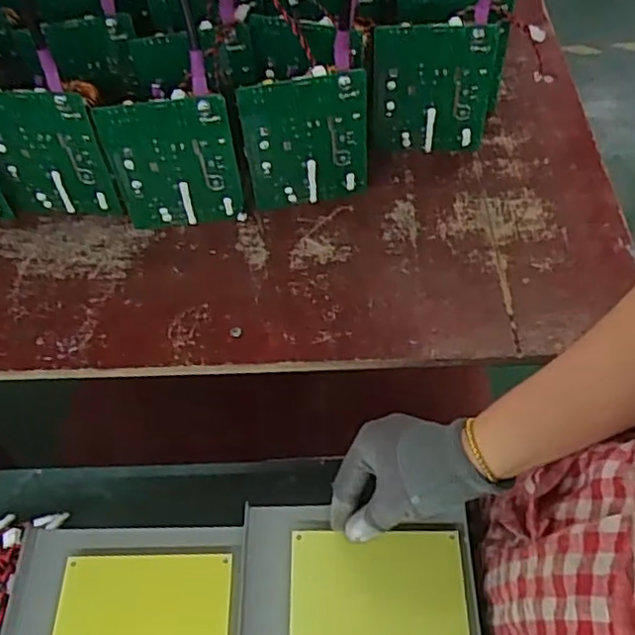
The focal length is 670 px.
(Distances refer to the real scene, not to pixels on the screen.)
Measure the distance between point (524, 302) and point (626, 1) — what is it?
2163mm

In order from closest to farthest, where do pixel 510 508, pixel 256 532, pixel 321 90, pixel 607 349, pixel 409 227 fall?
pixel 607 349 → pixel 510 508 → pixel 256 532 → pixel 321 90 → pixel 409 227

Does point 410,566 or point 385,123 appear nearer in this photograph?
point 410,566

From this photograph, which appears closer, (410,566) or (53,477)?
(410,566)

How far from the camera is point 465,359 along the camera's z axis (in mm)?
617

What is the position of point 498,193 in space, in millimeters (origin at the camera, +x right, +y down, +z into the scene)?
(196, -135, 722)

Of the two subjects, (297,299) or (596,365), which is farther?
(297,299)

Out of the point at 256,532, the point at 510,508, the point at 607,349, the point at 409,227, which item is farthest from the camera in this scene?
the point at 409,227

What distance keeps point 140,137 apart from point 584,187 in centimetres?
46.1

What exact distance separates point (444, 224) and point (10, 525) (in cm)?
50.4

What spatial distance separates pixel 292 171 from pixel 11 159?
0.912 ft

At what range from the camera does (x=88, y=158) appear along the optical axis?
65.5 cm

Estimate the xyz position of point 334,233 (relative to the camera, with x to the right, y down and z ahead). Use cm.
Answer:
(1.8, -8.7, 69.1)

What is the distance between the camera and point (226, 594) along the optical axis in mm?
483

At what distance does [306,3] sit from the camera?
2.263 ft

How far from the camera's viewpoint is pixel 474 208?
0.709m

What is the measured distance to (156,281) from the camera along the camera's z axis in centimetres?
66.4

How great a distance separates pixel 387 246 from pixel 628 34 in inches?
78.71

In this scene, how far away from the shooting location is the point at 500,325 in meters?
0.626

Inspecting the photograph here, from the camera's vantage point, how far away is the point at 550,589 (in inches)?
14.54

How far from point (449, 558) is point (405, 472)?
9.2cm

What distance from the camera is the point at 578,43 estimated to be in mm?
2150

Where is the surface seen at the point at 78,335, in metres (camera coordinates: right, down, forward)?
(-0.226, 0.017, 0.629)
